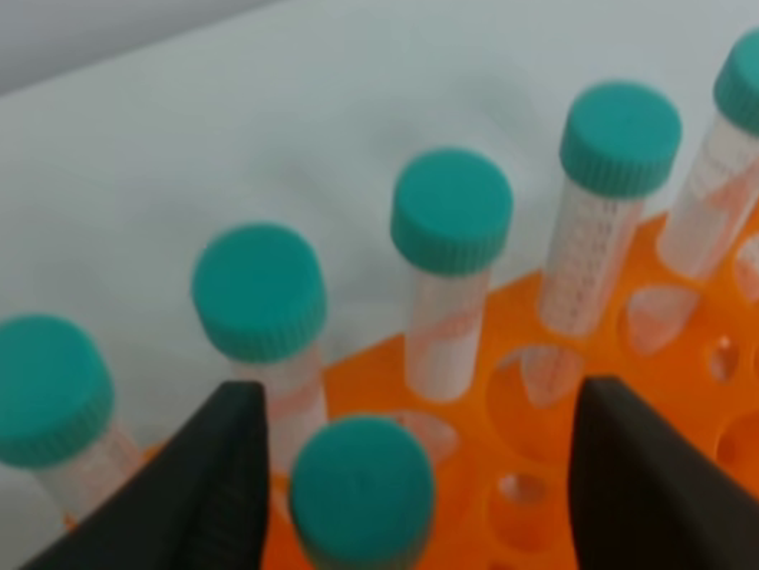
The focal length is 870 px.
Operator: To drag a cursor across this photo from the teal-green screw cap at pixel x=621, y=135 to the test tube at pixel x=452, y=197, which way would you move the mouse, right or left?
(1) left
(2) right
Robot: (1)
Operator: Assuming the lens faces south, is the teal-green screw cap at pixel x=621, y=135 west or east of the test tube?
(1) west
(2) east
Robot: (1)
